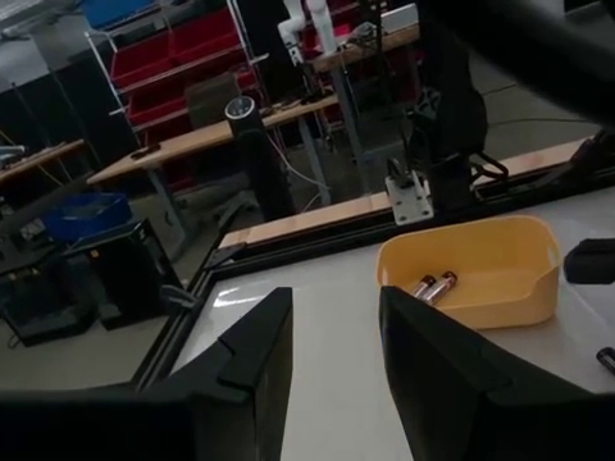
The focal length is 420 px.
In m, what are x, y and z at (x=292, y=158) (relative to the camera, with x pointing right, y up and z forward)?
(-0.129, 0.613, 3.529)

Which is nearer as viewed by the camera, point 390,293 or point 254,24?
point 390,293

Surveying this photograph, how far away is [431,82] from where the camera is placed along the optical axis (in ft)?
1.596

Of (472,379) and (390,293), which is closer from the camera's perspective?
(472,379)

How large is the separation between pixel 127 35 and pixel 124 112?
0.672 meters

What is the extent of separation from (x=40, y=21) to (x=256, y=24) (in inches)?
84.91

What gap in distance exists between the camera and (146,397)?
0.114 feet

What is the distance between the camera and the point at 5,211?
330.6 cm

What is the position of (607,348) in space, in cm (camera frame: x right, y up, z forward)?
(21.7, -8.6, 30.3)

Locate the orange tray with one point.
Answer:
(484, 301)

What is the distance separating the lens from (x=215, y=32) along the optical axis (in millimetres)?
3451

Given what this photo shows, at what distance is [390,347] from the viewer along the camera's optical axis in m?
0.094

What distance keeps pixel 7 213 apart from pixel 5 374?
5.196 ft

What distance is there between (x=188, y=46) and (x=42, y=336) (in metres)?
2.510

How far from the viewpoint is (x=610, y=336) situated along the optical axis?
0.326 m

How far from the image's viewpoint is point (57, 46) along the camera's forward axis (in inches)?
150.92

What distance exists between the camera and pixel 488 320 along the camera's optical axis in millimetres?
361

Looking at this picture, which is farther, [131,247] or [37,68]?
[37,68]
